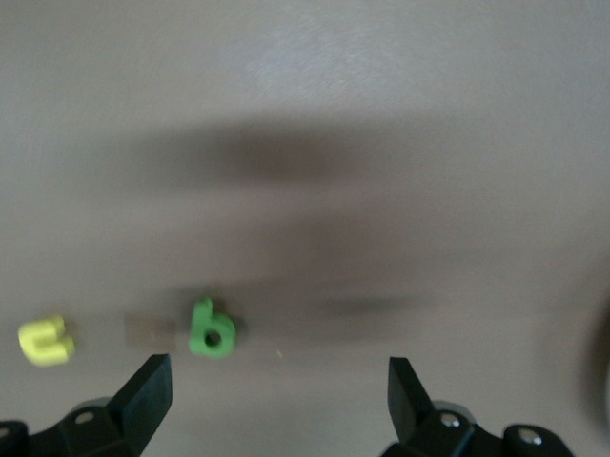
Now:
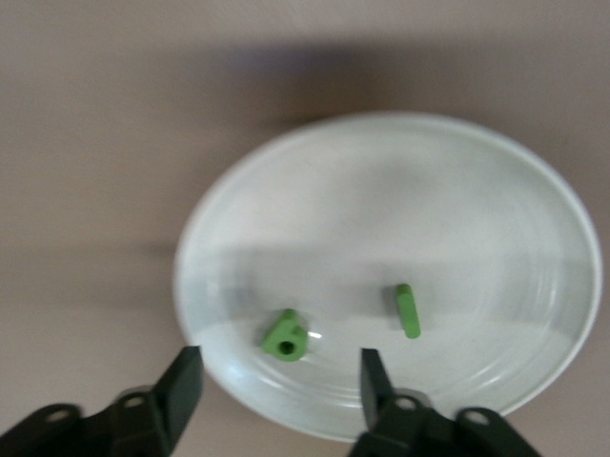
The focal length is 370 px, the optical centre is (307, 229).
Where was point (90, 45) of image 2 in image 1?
[558, 150]
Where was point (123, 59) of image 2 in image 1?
[584, 159]
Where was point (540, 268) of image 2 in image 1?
out of view
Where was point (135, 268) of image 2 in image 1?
[526, 347]
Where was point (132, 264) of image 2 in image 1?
[524, 343]
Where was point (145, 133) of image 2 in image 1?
[582, 219]
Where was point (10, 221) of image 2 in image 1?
[413, 317]
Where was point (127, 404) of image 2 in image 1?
on the gripper
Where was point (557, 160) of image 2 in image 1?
out of view
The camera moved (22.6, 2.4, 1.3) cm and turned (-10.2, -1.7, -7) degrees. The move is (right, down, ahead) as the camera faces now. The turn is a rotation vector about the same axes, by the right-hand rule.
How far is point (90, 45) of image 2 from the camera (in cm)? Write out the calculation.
In image 1: (558, 150)
Lens distortion: small
Corrected for the turn = (558, 150) rotated by (10.2, 1.7, 7) degrees = (600, 110)
Disparity in x = 600 - 90 = 510 px
Pixels from centre = 600 - 307 = 293 px
Depth = (focal length * move right - pixels from centre * move ahead) / disparity = (370 * 22.6 - 293 * 1.3) / 510 = (8362 - 380.9) / 510 = 7981.1 / 510 = 15.6 cm
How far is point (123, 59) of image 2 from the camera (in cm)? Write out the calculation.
In image 1: (584, 159)
Lens distortion: small
Corrected for the turn = (584, 159) rotated by (10.2, 1.7, 7) degrees = (625, 124)
Disparity in x = 625 - 123 = 502 px
Pixels from centre = 625 - 307 = 318 px
Depth = (focal length * move right - pixels from centre * move ahead) / disparity = (370 * 22.6 - 318 * 1.3) / 502 = (8362 - 413.4) / 502 = 7948.6 / 502 = 15.8 cm
